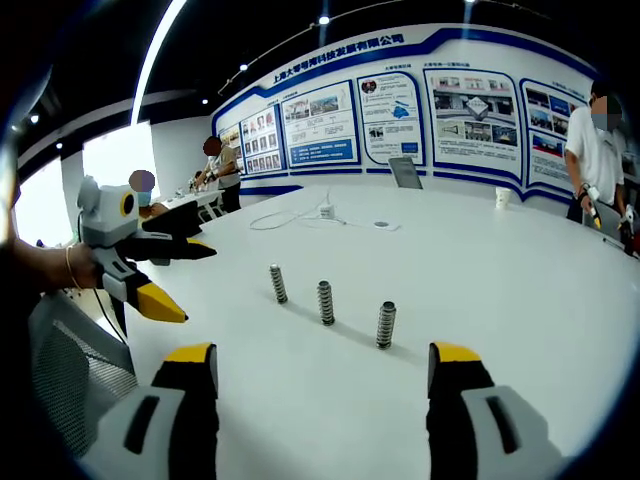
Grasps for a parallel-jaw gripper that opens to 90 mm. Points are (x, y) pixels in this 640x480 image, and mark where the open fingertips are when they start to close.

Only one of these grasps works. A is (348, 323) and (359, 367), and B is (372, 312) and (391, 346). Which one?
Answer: B

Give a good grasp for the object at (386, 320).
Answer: [[373, 321], [397, 335]]

